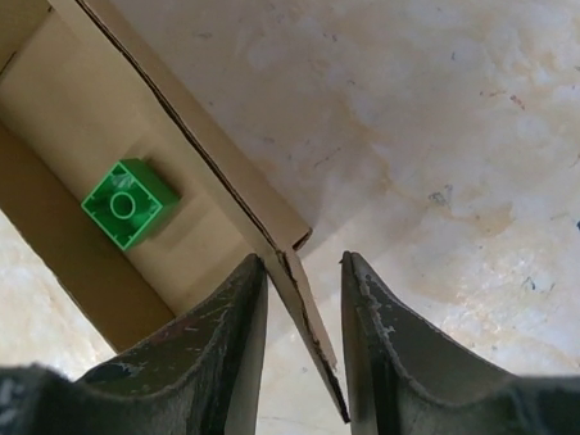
From where the camera stands, is the spot at x=327, y=30 or the spot at x=163, y=272 closer? the spot at x=327, y=30
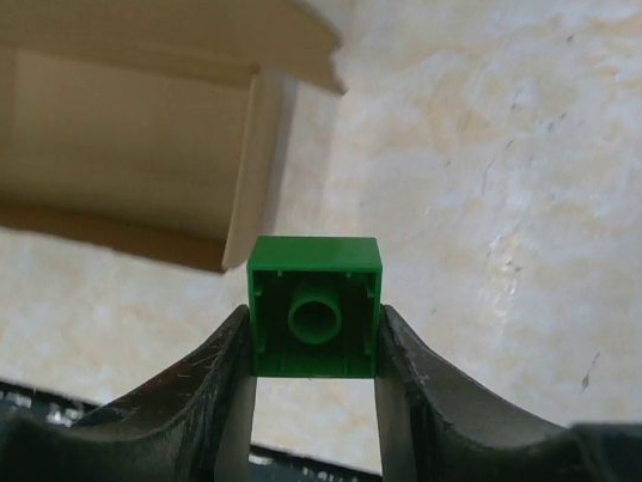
From where the camera stands, is the spot at x=581, y=284 or the spot at x=184, y=377 closer? the spot at x=184, y=377
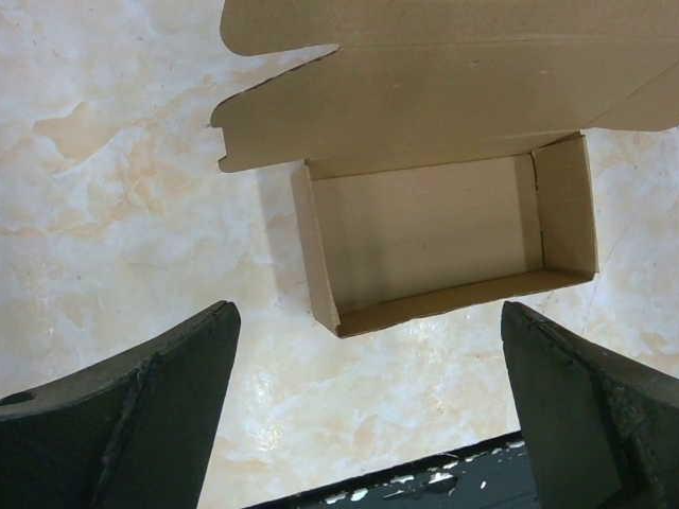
From where the camera stands, is the spot at x=37, y=158 or the spot at x=499, y=385 closer? the spot at x=37, y=158
